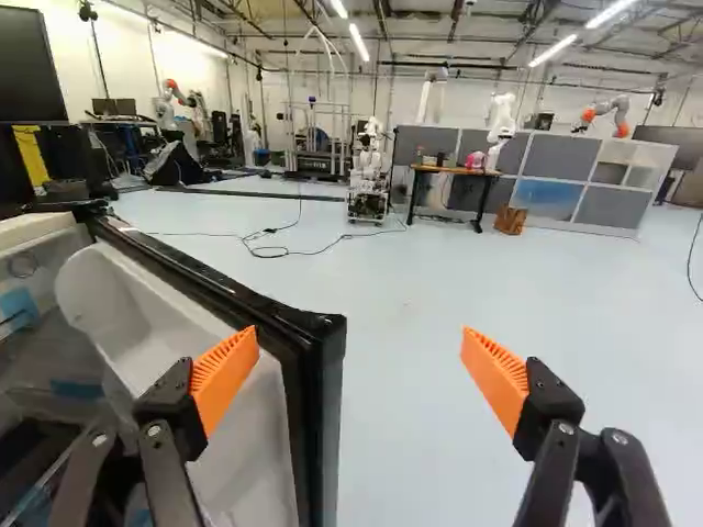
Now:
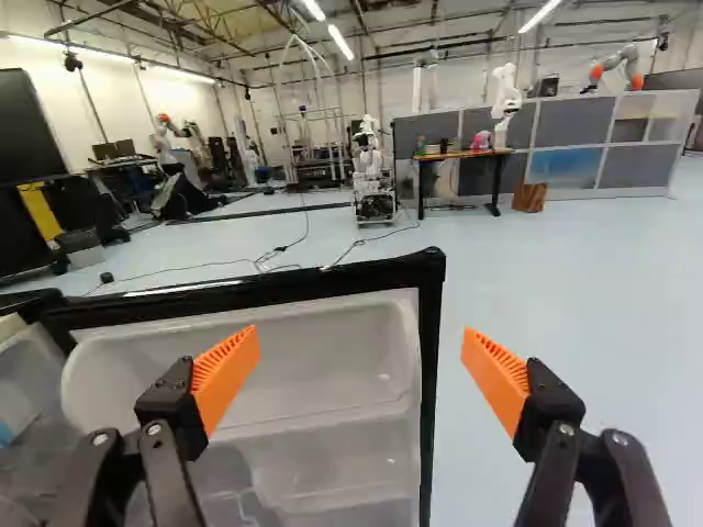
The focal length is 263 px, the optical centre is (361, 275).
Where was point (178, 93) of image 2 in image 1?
[189, 62]
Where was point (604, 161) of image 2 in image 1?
[583, 198]
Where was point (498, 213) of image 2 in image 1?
[480, 230]
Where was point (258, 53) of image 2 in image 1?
[276, 36]
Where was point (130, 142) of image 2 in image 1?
[132, 101]
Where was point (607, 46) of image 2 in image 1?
[608, 93]
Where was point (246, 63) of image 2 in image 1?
[263, 44]
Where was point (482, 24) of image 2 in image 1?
[496, 51]
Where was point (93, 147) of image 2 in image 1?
[93, 100]
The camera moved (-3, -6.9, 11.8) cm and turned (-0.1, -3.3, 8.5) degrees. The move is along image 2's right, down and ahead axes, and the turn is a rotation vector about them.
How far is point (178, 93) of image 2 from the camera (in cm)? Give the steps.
In image 1: (189, 62)
Lens distortion: small
Without the rotation = (189, 62) rotated by (0.1, 3.3, -8.5) degrees = (182, 95)
Shift in x = 182 - 178 = 4 px, too small to triangulate
Estimated depth: about 645.4 cm
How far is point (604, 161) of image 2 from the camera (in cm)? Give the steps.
In image 1: (583, 198)
Lens distortion: small
Without the rotation = (583, 198) rotated by (0.1, 3.3, -8.5) degrees = (595, 159)
Shift in x = 595 - 604 = -9 px, too small to triangulate
Estimated depth: about 322.0 cm
